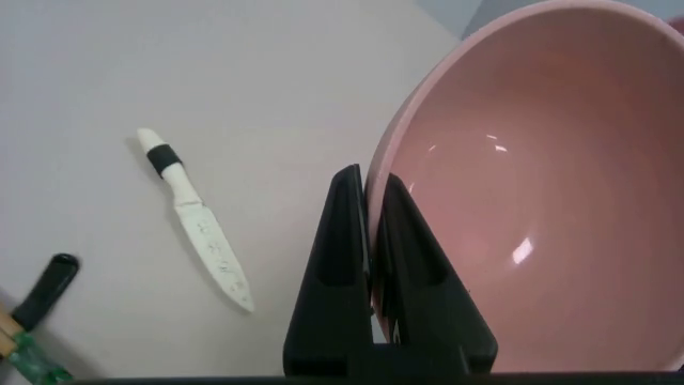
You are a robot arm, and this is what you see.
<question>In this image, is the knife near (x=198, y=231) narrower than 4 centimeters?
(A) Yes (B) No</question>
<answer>A</answer>
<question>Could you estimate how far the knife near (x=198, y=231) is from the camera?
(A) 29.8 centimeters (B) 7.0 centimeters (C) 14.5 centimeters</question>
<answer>A</answer>
